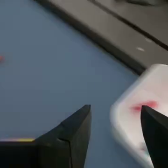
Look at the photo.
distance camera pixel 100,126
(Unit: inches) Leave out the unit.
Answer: 10.6
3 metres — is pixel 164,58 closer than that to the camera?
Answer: Yes.
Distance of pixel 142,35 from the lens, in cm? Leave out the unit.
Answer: 154.4
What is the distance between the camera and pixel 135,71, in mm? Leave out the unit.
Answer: 325
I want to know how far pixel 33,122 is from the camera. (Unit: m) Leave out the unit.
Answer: 0.272
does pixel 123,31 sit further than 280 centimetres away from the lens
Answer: No.
